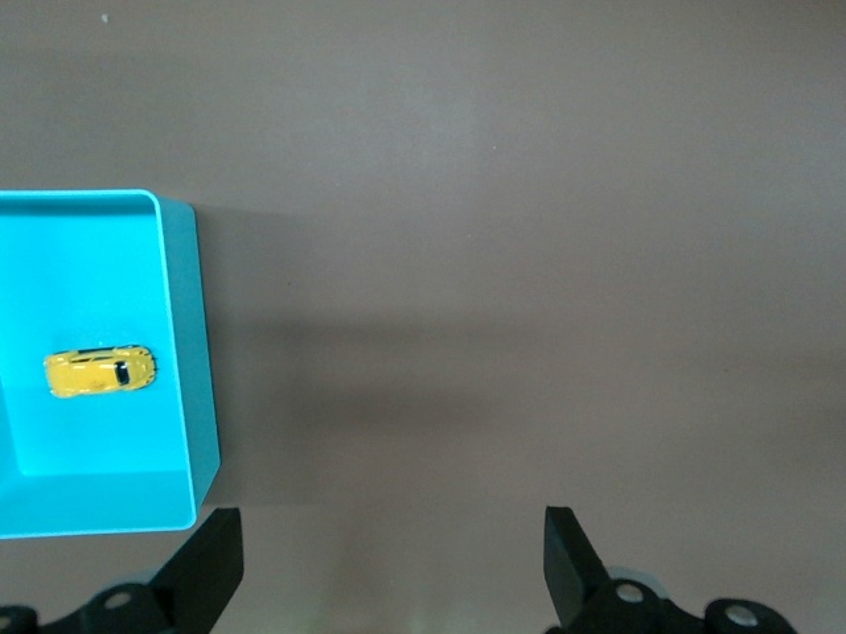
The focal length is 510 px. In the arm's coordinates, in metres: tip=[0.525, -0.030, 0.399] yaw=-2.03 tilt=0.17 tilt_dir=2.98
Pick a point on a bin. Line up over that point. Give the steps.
Bin: at (185, 342)
Going straight down, the gripper lands at: (398, 288)
Error right in the picture ≈ -0.200 m
Error up in the picture ≈ -0.031 m
Picture right, in the arm's axes = (cos(yaw), sin(yaw)) = (cos(-2.03), sin(-2.03)) = (-0.443, -0.896)
Picture up, in the arm's axes = (-sin(yaw), cos(yaw)) = (0.896, -0.443)
Move = error right × picture right + error up × picture up = -0.200 × (-0.443, -0.896) + (-0.031) × (0.896, -0.443) = (0.061, 0.193) m
Goal = tip + move = (0.525, -0.030) + (0.061, 0.193) = (0.586, 0.163) m
Length of the move = √(0.061² + 0.193²) = 0.202 m
Already lined up (within 0.02 m)? 0.202 ≥ 0.02, so no
